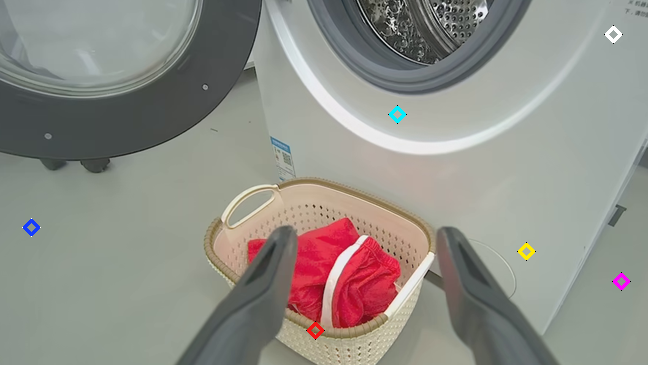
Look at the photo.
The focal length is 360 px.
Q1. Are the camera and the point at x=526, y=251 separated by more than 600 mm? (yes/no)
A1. no

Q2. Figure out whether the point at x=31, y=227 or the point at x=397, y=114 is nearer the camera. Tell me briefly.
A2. It's the point at x=397, y=114.

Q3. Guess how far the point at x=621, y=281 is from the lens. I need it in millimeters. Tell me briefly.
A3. It's 523 mm away.

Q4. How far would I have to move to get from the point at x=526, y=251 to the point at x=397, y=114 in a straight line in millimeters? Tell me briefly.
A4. I get 236 mm.

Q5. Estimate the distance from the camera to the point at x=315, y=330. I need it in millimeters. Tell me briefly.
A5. I'd say 373 mm.

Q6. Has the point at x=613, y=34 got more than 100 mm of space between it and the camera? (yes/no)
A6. yes

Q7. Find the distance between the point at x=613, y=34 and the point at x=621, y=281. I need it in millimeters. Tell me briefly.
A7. I get 450 mm.

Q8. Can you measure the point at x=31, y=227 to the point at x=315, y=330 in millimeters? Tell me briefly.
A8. Roughly 700 mm in a straight line.

